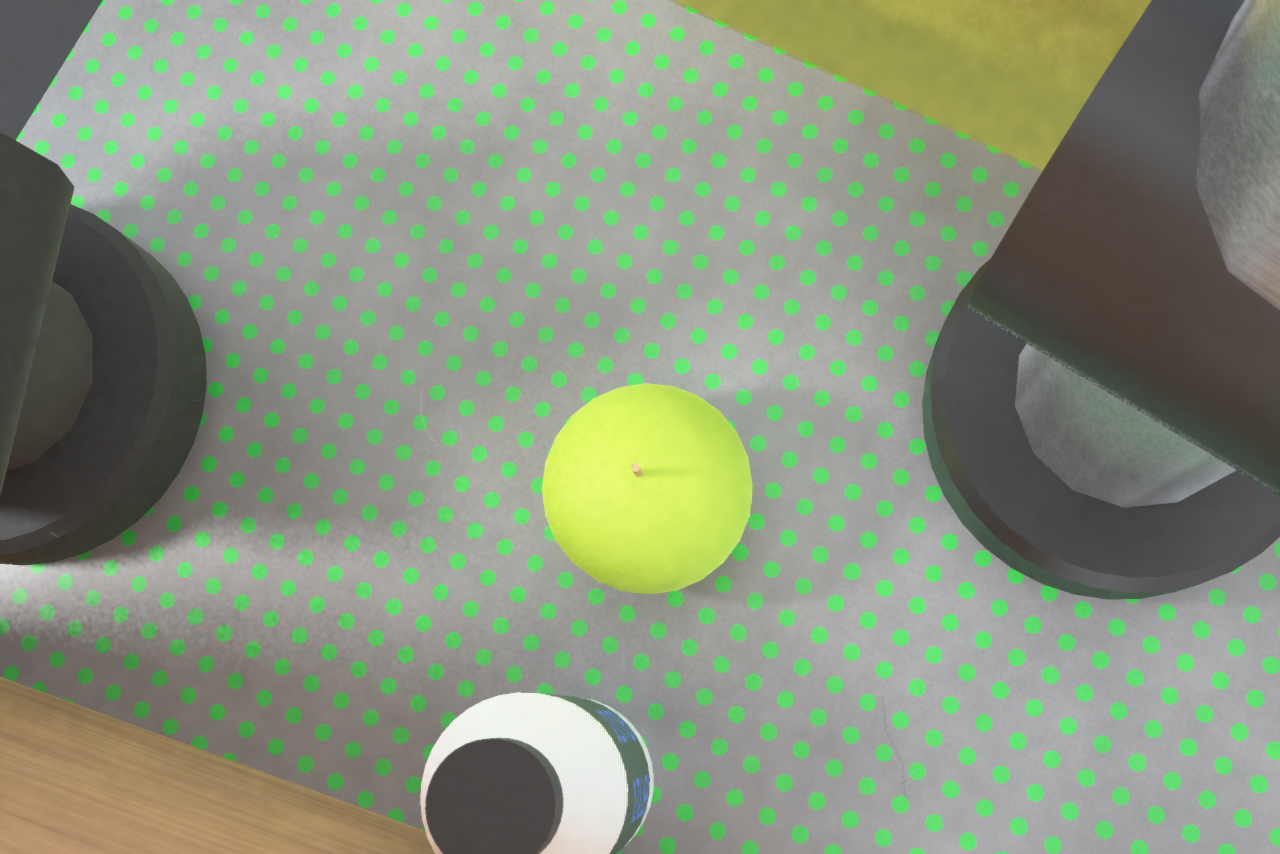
Estimate the true distance between the surface at (151, 642) and the bottle at (536, 778). Use millimetres. Format: JSON
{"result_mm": 205}
Is the gap between the camera and the surface at (25, 94) smaller than 2300 mm? Format: JSON
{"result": true}
In the actual world, the surface at (161, 270) is how far from the surface at (1214, 224) (millimetres)? Format: JSON
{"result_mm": 351}
Tell me if the bottle at (536, 778) is nearer to the camera than 700 mm. Format: JSON
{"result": true}
What's the camera's distance to the surface at (151, 642) (millimetres)? Format: JSON
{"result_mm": 494}
